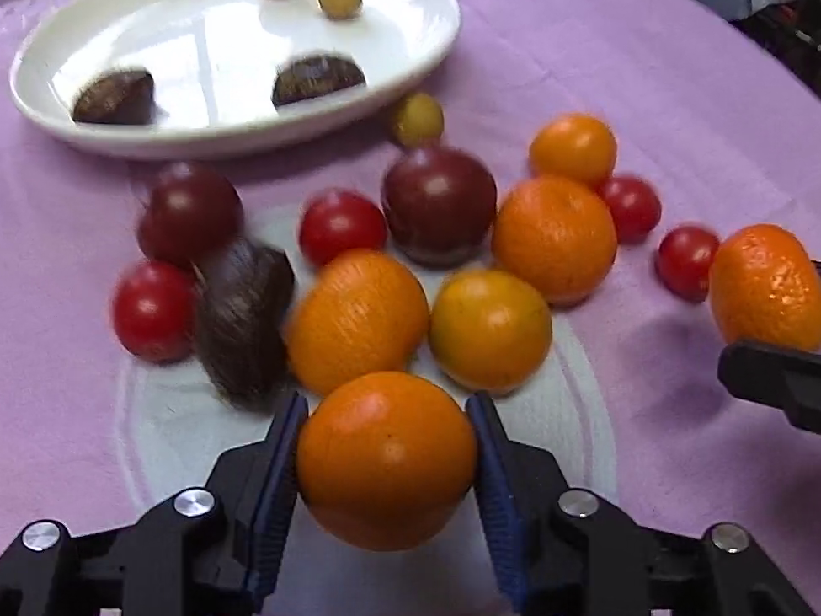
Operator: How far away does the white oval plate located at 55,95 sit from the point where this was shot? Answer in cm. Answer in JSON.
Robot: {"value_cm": 23.0}
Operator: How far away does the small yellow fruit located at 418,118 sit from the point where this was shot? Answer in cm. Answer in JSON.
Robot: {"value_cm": 21.7}
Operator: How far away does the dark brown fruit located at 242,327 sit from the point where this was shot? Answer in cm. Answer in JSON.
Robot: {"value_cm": 13.2}
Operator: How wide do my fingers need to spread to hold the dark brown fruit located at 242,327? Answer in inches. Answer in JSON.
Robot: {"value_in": 1.0}
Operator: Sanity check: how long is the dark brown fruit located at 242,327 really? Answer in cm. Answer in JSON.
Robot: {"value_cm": 4.8}
